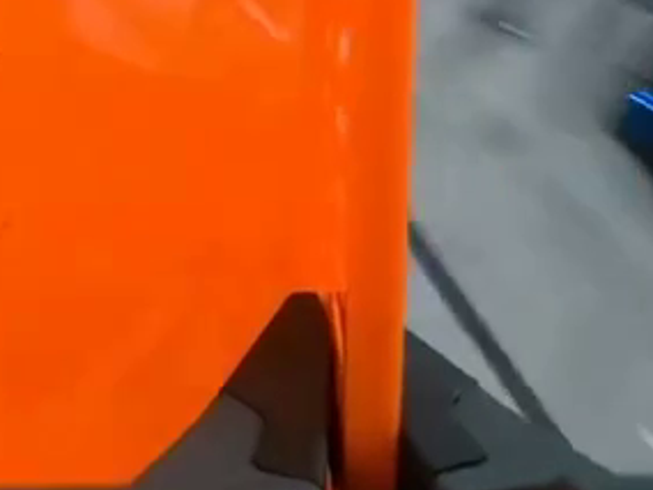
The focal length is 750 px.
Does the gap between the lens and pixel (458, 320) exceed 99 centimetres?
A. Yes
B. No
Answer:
A.
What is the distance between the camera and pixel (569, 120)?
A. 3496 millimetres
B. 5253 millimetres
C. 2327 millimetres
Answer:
C.
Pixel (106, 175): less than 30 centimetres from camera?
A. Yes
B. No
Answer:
A.
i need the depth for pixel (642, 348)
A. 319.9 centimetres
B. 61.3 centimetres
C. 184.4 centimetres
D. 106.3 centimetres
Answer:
C.
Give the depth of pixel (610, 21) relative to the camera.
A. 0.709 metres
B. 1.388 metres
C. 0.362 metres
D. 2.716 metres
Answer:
D.
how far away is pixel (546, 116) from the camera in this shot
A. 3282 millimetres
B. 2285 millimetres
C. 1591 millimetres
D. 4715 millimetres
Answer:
B.
